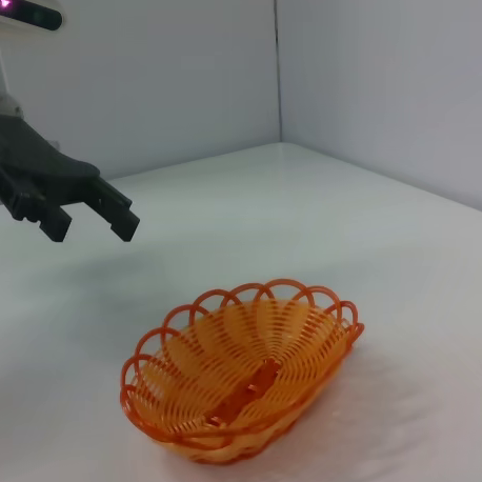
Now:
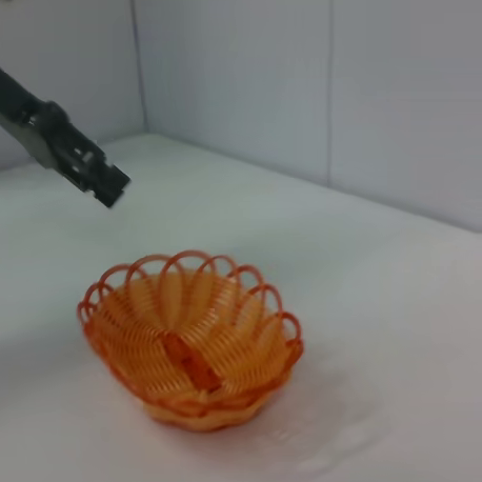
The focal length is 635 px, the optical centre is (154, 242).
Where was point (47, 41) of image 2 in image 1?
[187, 48]
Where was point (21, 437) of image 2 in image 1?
[160, 455]
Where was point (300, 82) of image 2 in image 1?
[460, 97]
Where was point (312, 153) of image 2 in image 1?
[468, 173]
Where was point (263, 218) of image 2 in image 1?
[411, 242]
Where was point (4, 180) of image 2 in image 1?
[136, 185]
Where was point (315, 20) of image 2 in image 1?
out of view
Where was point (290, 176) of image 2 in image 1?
[441, 196]
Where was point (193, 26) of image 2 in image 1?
[340, 35]
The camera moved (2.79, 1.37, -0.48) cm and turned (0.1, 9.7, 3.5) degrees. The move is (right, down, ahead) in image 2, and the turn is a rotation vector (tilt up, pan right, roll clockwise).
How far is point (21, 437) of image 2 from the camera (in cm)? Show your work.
Same point in image 1: (160, 455)
Lens distortion: small
Without the rotation = (160, 455) rotated by (-0.1, -9.7, -3.5) degrees = (65, 461)
Shift in x = 65 − 21 = 44 px
Pixels from centre = 65 − 154 = -89 px
Depth = (focal length × move right − pixels from centre × move ahead) / shift = (635 × 2.79 − (-89) × (-0.48)) / 44 = (1771.65 − 42.72) / 44 = 1728.93 / 44 = 39.3 cm
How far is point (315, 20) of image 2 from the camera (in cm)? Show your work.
Same point in image 1: out of view, so can't triangulate
Depth ≈ 67.2 cm
